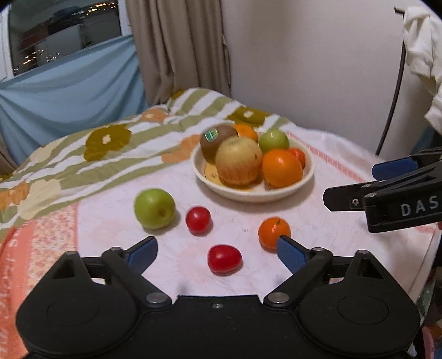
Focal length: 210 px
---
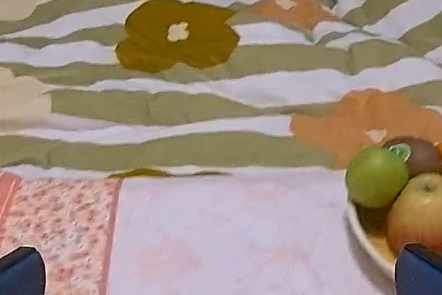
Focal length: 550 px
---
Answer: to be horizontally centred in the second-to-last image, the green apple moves right.
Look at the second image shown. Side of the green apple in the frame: right.
